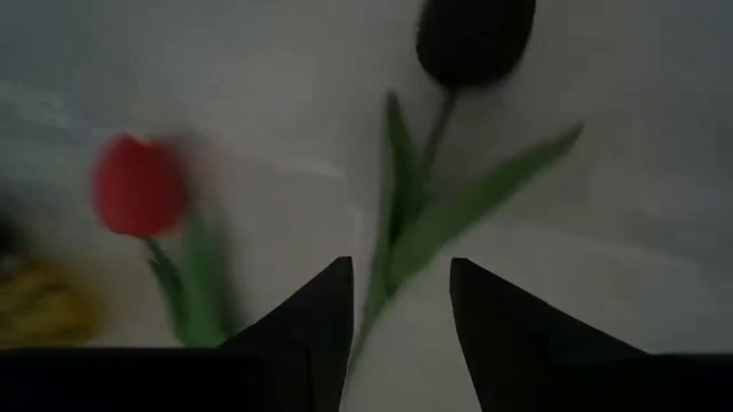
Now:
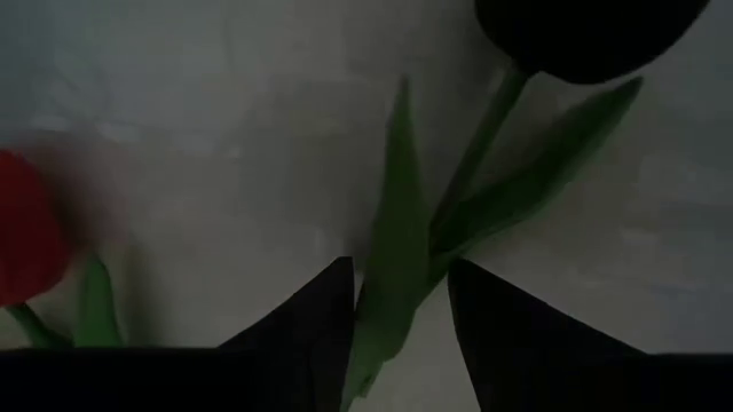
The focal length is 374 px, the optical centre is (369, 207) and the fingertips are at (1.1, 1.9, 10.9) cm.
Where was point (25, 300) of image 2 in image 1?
[150, 234]
